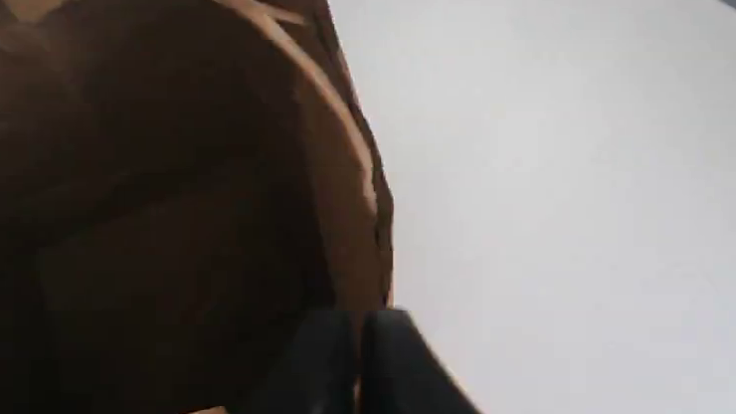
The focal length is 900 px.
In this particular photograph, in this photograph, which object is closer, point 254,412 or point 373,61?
point 254,412

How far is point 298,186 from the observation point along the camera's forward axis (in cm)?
52.9

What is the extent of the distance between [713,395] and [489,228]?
0.484ft

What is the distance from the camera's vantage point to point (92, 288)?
0.518 meters

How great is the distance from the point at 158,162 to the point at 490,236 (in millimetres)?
193

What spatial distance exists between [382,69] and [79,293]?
22.5 cm

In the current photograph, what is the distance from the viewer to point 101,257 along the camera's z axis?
52.3 cm

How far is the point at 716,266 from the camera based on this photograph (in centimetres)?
51.9

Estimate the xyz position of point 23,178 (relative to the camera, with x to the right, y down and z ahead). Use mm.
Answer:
(-170, -14, 446)

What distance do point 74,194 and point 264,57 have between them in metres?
0.156

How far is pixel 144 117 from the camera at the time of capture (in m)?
0.434

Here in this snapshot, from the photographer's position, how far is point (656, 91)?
0.557m

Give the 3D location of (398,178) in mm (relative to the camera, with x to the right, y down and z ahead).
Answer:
(18, -17, 540)

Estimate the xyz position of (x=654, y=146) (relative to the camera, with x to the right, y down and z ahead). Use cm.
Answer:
(17.2, -3.6, 54.4)

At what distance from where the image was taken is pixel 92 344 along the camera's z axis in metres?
0.507

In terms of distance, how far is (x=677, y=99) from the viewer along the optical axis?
0.554 metres

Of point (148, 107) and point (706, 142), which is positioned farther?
point (706, 142)

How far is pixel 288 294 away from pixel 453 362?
9.9cm

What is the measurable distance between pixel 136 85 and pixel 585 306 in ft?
0.899

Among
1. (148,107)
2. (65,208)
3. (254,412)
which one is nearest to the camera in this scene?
(254,412)

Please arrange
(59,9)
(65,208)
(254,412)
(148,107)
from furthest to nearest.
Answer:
(65,208), (148,107), (59,9), (254,412)

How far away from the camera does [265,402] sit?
9.0 cm

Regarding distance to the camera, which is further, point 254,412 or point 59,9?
point 59,9
